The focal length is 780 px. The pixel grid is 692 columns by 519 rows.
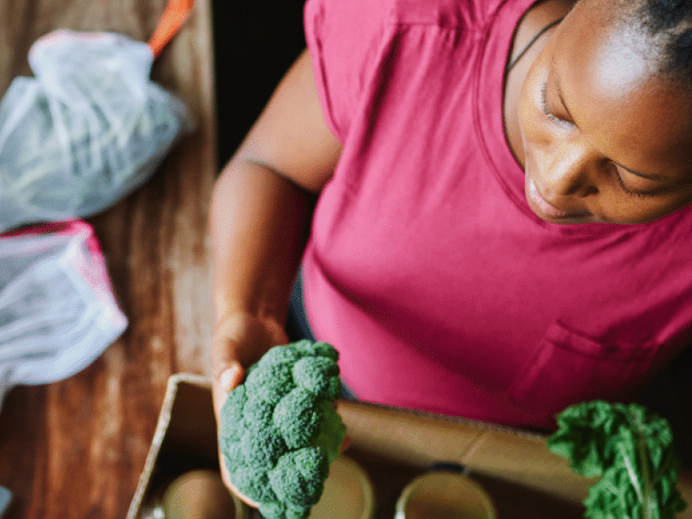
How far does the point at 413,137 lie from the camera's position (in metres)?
0.91

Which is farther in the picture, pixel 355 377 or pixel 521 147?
pixel 355 377

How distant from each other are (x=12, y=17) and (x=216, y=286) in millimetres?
572

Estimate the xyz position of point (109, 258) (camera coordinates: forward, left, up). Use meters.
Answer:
(1.10, 0.34, 0.00)

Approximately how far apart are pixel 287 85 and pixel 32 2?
19.4 inches

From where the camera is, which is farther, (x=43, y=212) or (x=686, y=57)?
(x=43, y=212)

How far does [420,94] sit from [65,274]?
1.82 feet

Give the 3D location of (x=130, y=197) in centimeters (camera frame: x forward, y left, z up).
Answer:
(114, 32, 9)

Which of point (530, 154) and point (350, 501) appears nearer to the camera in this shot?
point (530, 154)

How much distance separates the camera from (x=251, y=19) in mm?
1844

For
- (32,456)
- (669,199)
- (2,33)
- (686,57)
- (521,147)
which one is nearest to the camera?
(686,57)

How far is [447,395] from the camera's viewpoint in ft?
3.63

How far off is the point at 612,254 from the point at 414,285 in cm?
24

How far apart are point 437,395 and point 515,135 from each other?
1.41ft

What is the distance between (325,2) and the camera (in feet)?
3.00

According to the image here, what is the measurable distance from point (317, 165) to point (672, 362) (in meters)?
0.66

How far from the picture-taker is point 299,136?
1.01 meters

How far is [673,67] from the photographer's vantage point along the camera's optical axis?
22.3 inches

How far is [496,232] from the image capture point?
2.99 ft

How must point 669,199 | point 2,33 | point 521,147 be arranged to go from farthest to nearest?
point 2,33, point 521,147, point 669,199

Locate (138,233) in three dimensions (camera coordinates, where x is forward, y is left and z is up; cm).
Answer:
(113, 30, 4)

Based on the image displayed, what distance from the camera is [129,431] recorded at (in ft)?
3.35

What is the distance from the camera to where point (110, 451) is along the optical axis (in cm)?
101
